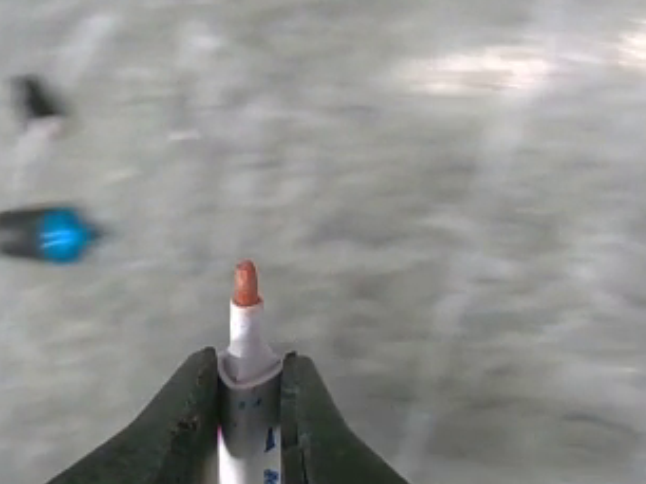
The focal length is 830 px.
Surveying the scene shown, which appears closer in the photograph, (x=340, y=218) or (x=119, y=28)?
(x=340, y=218)

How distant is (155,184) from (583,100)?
19.2 centimetres

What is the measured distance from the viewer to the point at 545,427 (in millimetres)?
246

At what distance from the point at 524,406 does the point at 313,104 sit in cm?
12.4

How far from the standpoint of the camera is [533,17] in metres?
0.24

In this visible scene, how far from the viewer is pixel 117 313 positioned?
38.8 cm

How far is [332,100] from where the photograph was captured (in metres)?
0.29

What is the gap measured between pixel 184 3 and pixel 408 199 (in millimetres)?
132

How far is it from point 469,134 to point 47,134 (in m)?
0.24

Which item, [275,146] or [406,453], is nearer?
[406,453]

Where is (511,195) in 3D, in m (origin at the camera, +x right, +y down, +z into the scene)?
(0.055, -0.013, 0.246)

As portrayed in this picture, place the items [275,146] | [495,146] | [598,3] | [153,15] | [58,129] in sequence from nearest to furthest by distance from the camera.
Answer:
[598,3], [495,146], [275,146], [153,15], [58,129]

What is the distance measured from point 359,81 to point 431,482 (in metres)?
0.14

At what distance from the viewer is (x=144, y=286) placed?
371mm

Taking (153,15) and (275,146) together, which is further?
(153,15)

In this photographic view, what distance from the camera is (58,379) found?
1.417 ft

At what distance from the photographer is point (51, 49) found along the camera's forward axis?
1.313 feet

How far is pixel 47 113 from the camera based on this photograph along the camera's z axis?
0.40 metres

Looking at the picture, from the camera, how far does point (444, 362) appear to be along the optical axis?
267 millimetres

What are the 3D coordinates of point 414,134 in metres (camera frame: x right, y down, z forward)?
(0.029, -0.034, 0.266)

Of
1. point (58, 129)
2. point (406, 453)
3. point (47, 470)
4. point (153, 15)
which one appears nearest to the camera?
point (406, 453)

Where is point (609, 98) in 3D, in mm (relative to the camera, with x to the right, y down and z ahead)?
(75, -38, 224)

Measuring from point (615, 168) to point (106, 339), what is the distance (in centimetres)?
25.9
